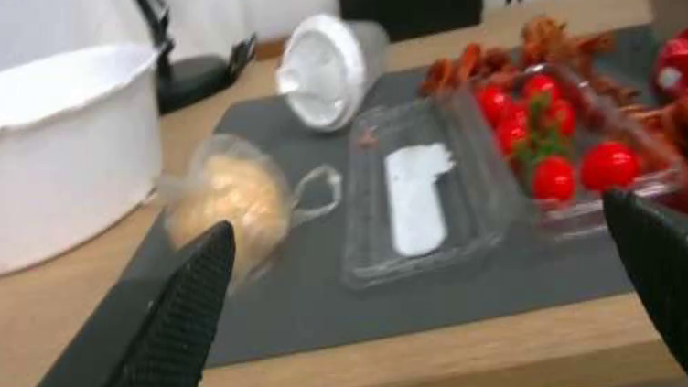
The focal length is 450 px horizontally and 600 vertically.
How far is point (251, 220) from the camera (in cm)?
29.9
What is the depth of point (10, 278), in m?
0.359
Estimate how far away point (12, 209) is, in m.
0.339
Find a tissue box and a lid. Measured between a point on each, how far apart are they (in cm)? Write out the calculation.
Tissue box: at (429, 1), depth ≈ 71.4 cm
Lid: at (319, 79), depth ≈ 44.6 cm
Offset in the image plane ≈ 19.9 cm
Depth offset = 71.4 - 44.6 = 26.8 cm
Total distance = √(offset in the image plane² + depth offset²) = √(19.9² + 26.8²) = 33.4 cm
